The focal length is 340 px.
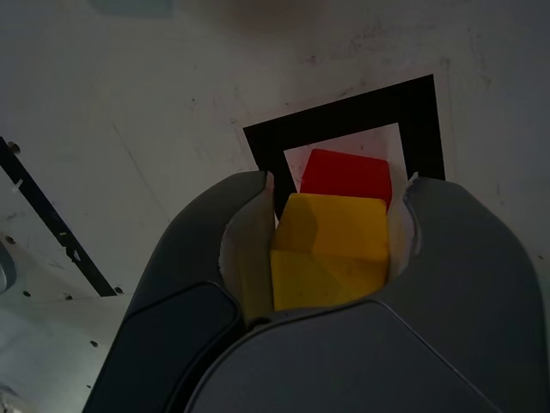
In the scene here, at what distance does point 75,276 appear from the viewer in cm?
29.5

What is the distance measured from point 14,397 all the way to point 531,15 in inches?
26.47

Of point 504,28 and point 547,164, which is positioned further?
point 547,164

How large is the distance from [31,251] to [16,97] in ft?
0.47

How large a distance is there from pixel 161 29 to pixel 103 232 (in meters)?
0.16

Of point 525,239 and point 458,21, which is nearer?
point 458,21

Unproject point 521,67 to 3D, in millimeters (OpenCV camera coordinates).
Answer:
(108, -60, 144)

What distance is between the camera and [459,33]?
0.14 m

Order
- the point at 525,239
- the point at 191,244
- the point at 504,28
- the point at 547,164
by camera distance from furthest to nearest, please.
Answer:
the point at 525,239 > the point at 547,164 > the point at 504,28 > the point at 191,244

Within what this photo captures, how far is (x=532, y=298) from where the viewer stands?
60mm

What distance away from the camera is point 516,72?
145mm

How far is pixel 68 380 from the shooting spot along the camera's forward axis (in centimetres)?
40.7

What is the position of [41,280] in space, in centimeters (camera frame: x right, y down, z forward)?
(-21.6, 6.9, 31.0)

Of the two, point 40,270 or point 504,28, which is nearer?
point 504,28

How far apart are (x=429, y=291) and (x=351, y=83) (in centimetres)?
12.5

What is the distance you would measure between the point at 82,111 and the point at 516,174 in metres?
0.25

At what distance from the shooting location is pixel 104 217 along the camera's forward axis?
0.814 feet

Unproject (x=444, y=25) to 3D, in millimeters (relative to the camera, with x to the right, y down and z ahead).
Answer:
(74, -78, 142)

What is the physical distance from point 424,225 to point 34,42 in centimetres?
22.6

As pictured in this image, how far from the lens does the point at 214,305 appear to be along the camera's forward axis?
0.07 meters

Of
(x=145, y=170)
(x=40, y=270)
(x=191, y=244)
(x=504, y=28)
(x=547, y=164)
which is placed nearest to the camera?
(x=191, y=244)

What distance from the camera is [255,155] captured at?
0.19m

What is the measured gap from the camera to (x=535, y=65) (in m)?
0.14
